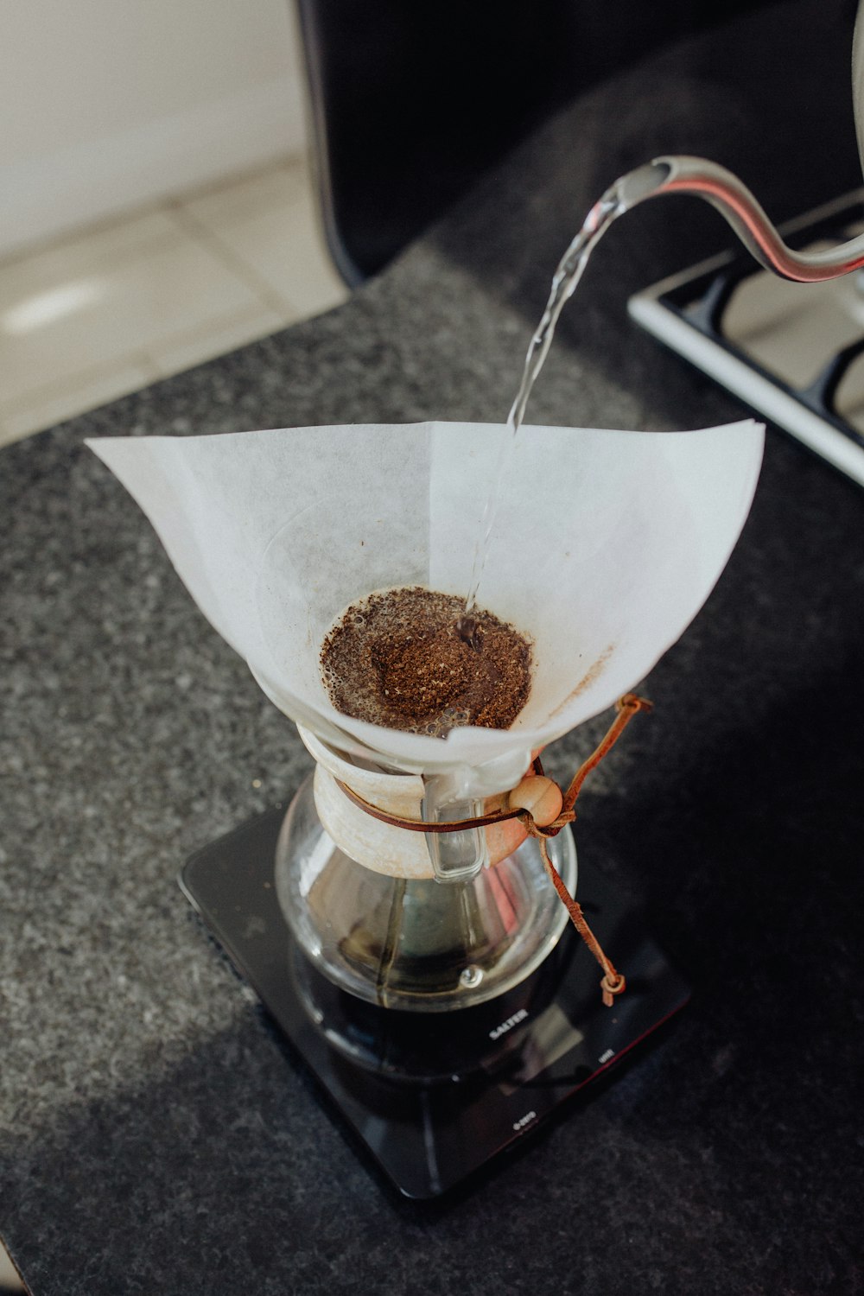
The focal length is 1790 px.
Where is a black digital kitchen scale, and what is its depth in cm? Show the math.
Position in the image: (452, 1054)
Edges: (188, 898), (607, 1070)
Apparent size = √((607 − 188)² + (1070 − 898)²) = 453 px
Actual size ≈ 19.0 cm
Depth = focal length × actual size ÷ apparent size = 1790 × 19.0 ÷ 453 = 75.1 cm
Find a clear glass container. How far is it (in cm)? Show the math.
Position in the image: (419, 919)
Edges: (279, 898), (558, 937)
Apparent size = √((558 − 279)² + (937 − 898)²) = 282 px
Actual size ≈ 11.6 cm
Depth = focal length × actual size ÷ apparent size = 1790 × 11.6 ÷ 282 = 73.6 cm
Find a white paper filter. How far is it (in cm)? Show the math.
Position in the image: (420, 524)
Edges: (166, 544), (726, 555)
Apparent size = √((726 − 166)² + (555 − 544)²) = 560 px
Actual size ≈ 21.3 cm
Depth = focal length × actual size ÷ apparent size = 1790 × 21.3 ÷ 560 = 68.1 cm
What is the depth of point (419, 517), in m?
0.710
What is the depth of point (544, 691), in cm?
68.3
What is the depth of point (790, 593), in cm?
94.7
